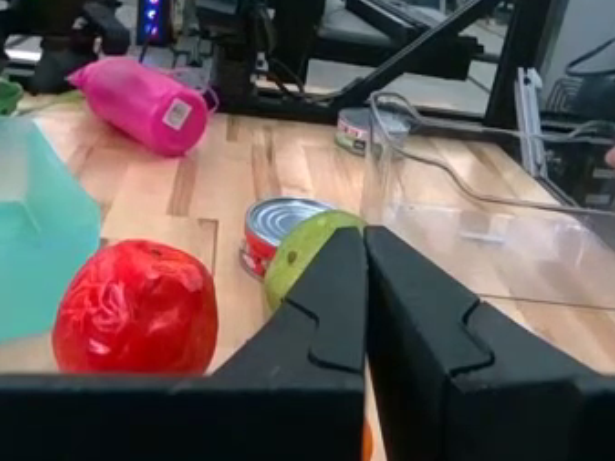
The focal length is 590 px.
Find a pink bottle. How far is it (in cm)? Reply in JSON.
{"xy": [141, 101], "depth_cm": 58.1}
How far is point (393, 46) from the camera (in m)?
1.131
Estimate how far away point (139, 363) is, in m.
0.265
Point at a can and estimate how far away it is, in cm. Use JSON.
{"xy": [278, 214], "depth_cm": 44.5}
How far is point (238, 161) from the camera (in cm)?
61.4
